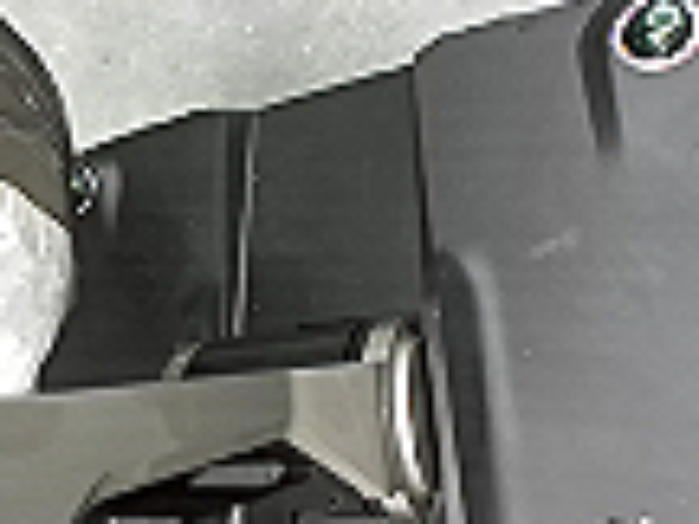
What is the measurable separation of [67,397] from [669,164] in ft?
1.271

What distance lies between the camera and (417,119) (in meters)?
0.477

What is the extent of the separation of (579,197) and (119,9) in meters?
0.788

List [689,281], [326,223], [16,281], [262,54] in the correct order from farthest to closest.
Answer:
[262,54]
[326,223]
[689,281]
[16,281]

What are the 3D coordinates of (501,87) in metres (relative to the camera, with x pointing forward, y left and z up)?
(0.446, -0.115, 0.133)

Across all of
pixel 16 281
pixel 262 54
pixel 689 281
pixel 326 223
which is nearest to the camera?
pixel 16 281

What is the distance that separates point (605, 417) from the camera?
0.386m

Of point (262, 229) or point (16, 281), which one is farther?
point (262, 229)

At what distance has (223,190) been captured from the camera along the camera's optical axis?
1.793ft

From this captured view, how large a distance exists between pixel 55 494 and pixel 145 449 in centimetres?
3.4

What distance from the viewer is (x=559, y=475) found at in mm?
387

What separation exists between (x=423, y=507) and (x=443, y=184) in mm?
235

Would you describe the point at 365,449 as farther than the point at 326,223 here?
No

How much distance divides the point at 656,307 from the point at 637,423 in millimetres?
77

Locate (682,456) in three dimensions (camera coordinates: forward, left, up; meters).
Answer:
(0.365, -0.207, -0.121)

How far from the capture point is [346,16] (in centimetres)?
76.7

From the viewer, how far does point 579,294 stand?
15.97 inches

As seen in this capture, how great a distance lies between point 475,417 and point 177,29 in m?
0.720

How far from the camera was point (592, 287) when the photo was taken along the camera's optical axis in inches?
15.90

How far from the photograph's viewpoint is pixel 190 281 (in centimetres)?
54.1

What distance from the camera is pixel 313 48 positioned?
777 mm

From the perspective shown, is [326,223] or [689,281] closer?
[689,281]

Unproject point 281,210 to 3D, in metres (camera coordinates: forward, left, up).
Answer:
(0.544, 0.063, 0.048)
